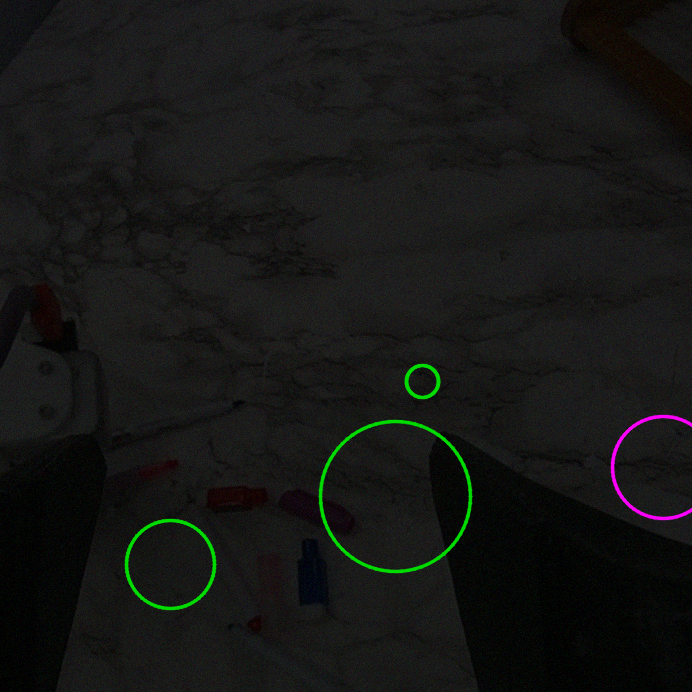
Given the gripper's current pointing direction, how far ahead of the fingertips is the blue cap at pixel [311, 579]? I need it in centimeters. about 3.5cm
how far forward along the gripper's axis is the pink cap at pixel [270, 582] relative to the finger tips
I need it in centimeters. about 3.7cm
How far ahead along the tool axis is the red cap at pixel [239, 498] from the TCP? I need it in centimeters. about 8.3cm
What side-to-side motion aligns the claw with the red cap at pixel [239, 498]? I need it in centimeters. 2.0cm to the left
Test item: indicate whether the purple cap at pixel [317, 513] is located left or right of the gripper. right
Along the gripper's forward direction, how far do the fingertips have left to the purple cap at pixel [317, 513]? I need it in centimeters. about 6.8cm
